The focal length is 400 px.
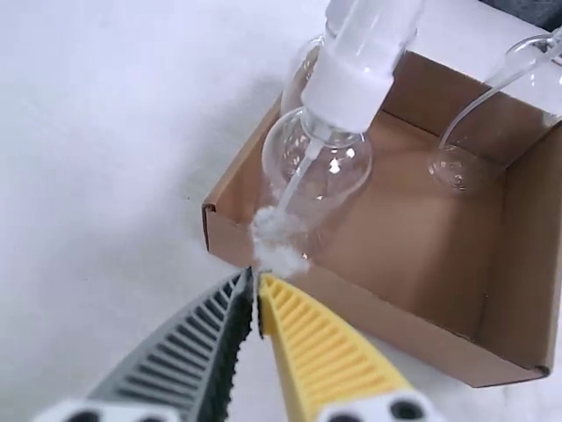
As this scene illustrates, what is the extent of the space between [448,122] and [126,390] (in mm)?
256

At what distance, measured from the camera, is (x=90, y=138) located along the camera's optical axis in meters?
0.24

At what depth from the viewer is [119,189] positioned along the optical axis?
0.749 ft

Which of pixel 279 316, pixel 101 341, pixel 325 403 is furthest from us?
pixel 101 341

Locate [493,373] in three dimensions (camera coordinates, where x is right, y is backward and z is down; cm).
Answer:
(9.1, -17.2, 6.9)

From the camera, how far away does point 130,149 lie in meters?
0.24

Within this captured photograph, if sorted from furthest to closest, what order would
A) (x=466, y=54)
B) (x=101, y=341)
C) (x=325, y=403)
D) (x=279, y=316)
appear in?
(x=466, y=54), (x=101, y=341), (x=279, y=316), (x=325, y=403)

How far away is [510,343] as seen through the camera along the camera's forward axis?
0.18 m

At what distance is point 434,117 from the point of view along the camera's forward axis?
27.4cm

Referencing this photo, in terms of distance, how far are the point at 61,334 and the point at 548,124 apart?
10.95 inches

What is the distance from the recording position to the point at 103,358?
18.5 centimetres

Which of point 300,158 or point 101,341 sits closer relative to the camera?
point 300,158

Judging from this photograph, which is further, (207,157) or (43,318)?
(207,157)

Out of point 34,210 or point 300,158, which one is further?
point 34,210

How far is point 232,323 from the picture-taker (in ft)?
0.36

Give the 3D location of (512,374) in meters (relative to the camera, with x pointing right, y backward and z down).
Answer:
(0.095, -0.163, 0.067)

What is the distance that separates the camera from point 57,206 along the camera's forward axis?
219 mm

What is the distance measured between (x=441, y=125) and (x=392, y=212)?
3.06 inches

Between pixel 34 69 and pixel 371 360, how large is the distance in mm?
283

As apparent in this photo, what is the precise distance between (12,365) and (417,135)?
0.27m

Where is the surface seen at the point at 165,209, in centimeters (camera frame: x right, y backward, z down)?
(-6.6, -22.6, -0.2)

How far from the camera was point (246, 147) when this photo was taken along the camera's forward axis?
197 millimetres

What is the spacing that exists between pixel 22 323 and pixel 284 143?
6.02 inches
